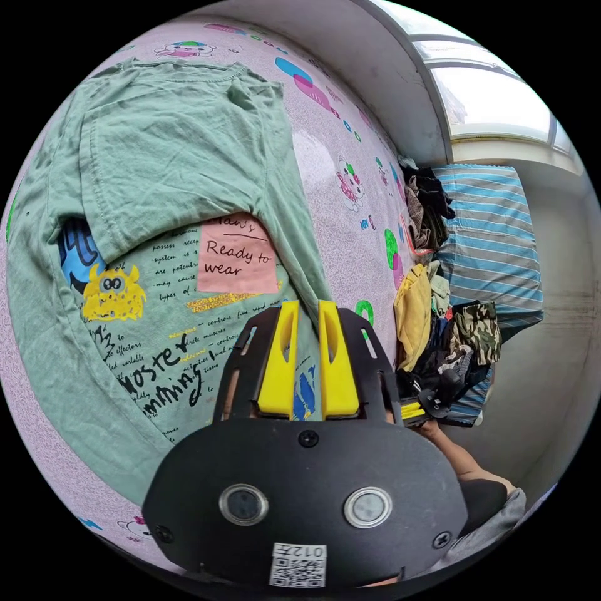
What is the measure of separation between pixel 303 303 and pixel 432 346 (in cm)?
93.4

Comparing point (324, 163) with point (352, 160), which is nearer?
point (324, 163)

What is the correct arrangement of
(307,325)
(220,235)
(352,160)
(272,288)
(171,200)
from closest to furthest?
(171,200)
(220,235)
(272,288)
(307,325)
(352,160)

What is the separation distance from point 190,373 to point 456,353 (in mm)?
1209

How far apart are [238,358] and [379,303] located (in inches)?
15.31

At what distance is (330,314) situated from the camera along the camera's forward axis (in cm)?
10.8

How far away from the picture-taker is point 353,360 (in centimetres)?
7.9

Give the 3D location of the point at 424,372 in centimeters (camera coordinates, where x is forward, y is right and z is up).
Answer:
(73.7, 62.6, -34.2)

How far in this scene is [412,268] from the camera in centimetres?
70.4

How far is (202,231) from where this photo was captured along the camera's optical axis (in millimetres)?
127

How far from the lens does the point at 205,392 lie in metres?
0.130

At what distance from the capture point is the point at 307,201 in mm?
227

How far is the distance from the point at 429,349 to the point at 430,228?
2.139 feet

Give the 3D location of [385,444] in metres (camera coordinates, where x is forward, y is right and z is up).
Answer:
(0.042, 0.027, -0.045)

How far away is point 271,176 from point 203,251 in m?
0.121

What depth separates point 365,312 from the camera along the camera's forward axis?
0.348 m

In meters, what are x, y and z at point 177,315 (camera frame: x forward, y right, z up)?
(0.116, -0.095, -0.008)

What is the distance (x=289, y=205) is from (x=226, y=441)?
0.719 feet

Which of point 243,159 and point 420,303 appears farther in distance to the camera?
point 420,303

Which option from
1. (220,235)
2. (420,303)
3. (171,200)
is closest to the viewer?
(171,200)

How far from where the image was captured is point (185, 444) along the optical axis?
40 millimetres

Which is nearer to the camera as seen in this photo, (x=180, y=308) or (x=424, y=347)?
(x=180, y=308)

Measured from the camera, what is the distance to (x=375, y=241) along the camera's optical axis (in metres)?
0.396
